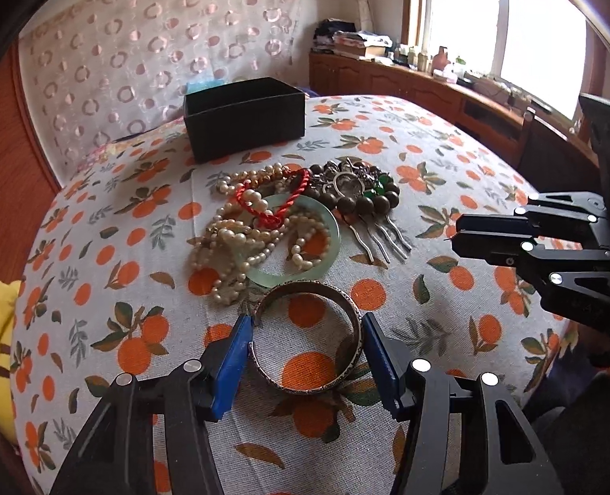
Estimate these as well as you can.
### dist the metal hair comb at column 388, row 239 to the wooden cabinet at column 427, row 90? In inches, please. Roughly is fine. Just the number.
56

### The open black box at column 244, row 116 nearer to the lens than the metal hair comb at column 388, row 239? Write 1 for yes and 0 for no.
0

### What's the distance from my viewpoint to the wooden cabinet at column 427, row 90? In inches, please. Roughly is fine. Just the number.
42

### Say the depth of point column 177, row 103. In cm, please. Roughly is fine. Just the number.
156

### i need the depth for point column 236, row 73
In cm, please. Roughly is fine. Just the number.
163

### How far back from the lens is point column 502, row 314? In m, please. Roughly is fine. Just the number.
0.13

